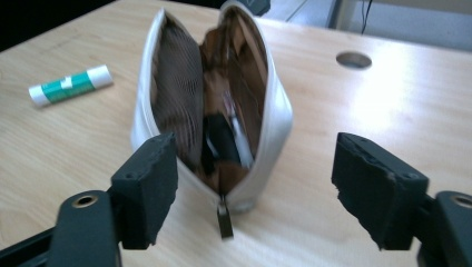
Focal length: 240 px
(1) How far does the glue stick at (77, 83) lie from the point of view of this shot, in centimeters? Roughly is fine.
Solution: 32 cm.
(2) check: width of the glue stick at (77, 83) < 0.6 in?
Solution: No.
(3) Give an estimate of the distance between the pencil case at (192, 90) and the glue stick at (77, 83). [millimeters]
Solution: 189 mm
